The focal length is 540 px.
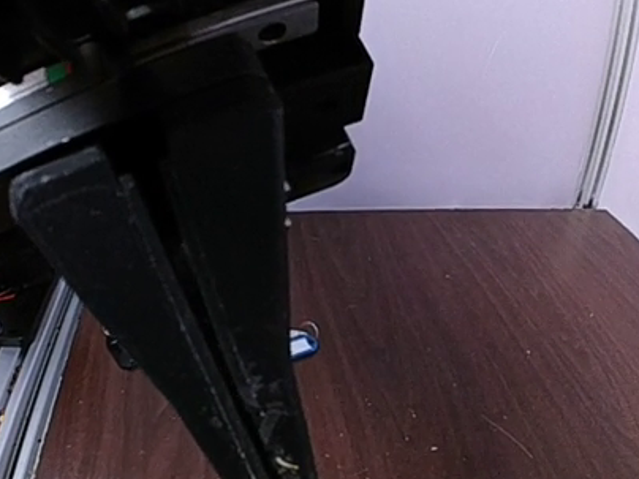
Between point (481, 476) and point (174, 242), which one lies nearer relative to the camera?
point (174, 242)

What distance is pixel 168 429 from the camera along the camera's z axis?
1.191 feet

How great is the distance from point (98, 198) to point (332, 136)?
0.070m

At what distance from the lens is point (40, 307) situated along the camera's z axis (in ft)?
1.497

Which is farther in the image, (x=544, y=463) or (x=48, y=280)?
(x=48, y=280)

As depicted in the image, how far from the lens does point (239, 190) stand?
84 mm

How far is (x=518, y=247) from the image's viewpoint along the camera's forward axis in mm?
623

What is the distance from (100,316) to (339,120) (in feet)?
0.252

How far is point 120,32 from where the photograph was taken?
89 millimetres

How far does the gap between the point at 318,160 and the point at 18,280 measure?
0.451 m

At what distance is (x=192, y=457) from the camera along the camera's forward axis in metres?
0.344

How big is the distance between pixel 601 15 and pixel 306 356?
2.052 feet

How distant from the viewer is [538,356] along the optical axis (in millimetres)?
457

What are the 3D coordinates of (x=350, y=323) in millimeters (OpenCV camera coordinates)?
(28, 76, 484)

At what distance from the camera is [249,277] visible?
3.35 inches

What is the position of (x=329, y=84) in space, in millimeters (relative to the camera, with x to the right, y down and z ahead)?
(3, -34, 116)

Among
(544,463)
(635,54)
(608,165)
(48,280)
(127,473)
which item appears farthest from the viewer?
(608,165)

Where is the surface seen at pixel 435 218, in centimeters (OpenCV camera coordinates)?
(14.6, -2.6, 66.8)

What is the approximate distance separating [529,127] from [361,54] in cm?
69.2

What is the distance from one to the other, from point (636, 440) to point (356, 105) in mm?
400

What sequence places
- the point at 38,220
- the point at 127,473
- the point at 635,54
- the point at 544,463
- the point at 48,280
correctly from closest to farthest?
the point at 38,220 → the point at 127,473 → the point at 544,463 → the point at 48,280 → the point at 635,54

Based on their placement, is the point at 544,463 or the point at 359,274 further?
the point at 359,274

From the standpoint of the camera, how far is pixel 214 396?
8.5 centimetres
